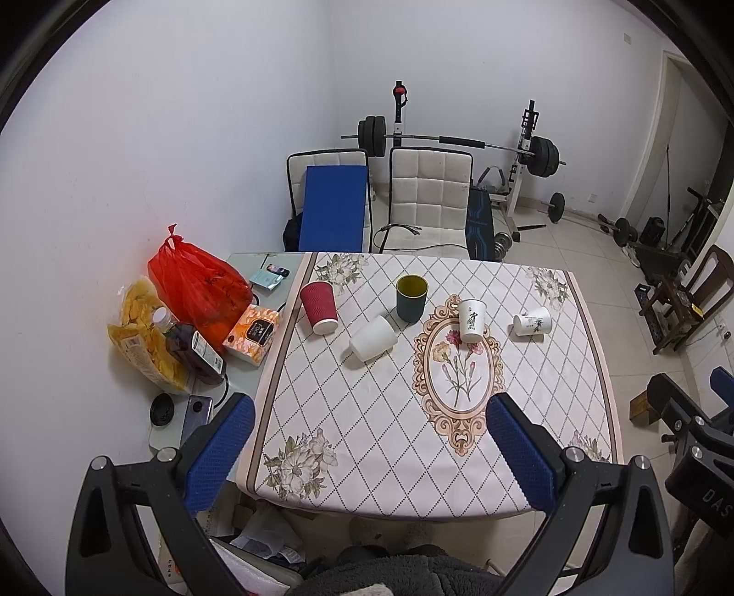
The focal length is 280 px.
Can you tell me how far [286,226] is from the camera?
1.339 m

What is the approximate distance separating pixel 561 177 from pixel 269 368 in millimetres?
2854

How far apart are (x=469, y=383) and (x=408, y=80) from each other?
7.038ft

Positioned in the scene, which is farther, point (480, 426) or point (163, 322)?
point (480, 426)

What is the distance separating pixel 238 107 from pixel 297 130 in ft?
1.904

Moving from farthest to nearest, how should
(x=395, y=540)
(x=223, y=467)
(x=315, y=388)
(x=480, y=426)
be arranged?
1. (x=395, y=540)
2. (x=315, y=388)
3. (x=480, y=426)
4. (x=223, y=467)

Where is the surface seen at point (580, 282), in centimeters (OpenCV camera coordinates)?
(163.6, -21.8, 173.4)

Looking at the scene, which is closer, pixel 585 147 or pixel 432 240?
pixel 432 240

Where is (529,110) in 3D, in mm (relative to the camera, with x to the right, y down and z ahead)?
(1171, -1467, 1424)

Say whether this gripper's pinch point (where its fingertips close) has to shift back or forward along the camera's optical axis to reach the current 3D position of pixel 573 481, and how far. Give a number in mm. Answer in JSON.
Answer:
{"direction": "back", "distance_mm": 76}

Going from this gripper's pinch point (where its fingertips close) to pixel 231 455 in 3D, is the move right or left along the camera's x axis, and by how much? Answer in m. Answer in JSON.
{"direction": "left", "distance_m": 0.053}

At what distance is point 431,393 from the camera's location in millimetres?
576

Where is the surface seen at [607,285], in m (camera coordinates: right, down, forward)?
(1.955, -0.201, 1.702)

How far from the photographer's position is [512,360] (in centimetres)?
60.7

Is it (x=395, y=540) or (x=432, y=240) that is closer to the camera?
(x=395, y=540)

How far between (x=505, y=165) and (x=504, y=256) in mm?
915

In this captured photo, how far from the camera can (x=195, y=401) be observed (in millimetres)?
562

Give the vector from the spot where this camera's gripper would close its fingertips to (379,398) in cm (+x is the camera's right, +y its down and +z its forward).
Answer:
(1.9, 15.3, 44.5)

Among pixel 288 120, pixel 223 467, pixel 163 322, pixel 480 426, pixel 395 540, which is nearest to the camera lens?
pixel 223 467

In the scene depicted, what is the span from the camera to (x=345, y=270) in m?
0.815

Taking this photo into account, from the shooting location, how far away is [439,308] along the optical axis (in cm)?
71.2

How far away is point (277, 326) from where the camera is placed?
0.669 metres

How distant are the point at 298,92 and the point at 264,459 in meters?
1.611

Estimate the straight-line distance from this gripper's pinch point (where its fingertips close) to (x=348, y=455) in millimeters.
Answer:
451

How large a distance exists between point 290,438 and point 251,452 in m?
0.094

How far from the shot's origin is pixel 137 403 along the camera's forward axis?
0.485m

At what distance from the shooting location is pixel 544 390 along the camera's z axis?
55.0 cm
